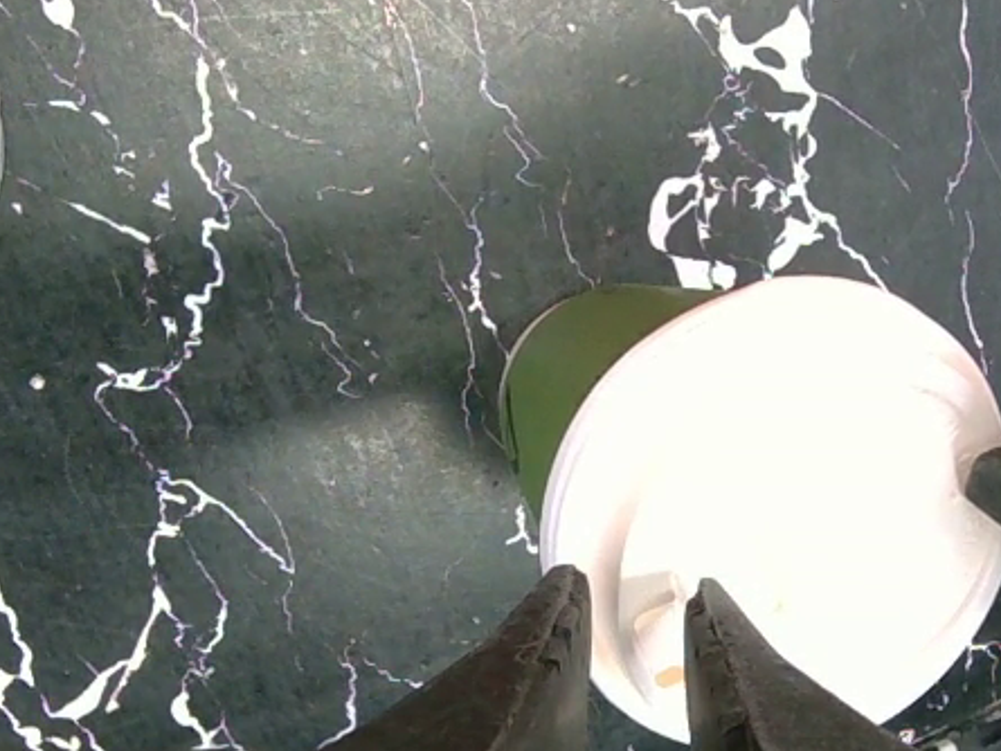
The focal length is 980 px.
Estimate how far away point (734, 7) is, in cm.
25.6
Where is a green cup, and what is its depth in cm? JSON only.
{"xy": [597, 322], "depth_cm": 23.1}
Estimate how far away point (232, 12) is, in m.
0.216
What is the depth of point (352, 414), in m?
0.251
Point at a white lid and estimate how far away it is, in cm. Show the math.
Location: (781, 430)
Endpoints: (543, 528), (962, 486)
Size in pixels = sqrt((962 - 543)^2 + (528 - 486)^2) = 421 px
True size: about 7.4 cm
Depth = focal length * true size / size in pixels = 980 * 7.4 / 421 = 17.2 cm
